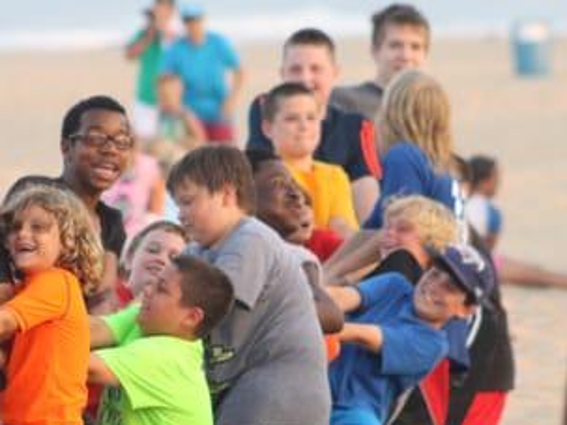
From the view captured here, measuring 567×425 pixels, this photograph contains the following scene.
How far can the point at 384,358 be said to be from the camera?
15.9 metres

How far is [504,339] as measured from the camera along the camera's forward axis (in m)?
18.1

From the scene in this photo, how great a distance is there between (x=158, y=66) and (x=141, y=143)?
6492 mm

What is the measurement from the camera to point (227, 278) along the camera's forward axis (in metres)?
13.5

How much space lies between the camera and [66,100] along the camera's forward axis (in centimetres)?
6878

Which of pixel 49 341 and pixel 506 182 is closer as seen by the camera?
pixel 49 341

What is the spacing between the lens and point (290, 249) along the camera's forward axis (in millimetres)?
14971

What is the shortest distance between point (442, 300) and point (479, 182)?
12.8 metres

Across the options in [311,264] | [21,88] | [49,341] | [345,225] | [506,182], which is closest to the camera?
[49,341]

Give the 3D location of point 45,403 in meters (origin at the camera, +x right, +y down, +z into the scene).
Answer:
(-0.69, 0.55, 12.52)

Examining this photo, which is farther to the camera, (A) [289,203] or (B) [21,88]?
(B) [21,88]

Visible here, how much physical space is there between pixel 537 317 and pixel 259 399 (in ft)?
47.9

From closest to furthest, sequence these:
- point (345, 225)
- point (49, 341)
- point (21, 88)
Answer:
point (49, 341), point (345, 225), point (21, 88)

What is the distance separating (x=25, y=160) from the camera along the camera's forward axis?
4912 cm

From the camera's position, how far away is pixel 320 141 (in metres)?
19.4

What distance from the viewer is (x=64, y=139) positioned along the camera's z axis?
15.2 metres

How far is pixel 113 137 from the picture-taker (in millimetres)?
14956

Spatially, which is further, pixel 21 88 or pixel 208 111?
pixel 21 88

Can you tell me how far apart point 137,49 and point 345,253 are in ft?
71.7

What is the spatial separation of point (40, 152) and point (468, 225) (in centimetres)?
3320

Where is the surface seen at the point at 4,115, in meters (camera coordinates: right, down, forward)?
(-4.06, -1.42, 63.20)

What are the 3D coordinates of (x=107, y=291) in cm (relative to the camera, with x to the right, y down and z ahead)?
(-59, 26, 1463)

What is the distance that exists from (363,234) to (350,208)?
130 centimetres
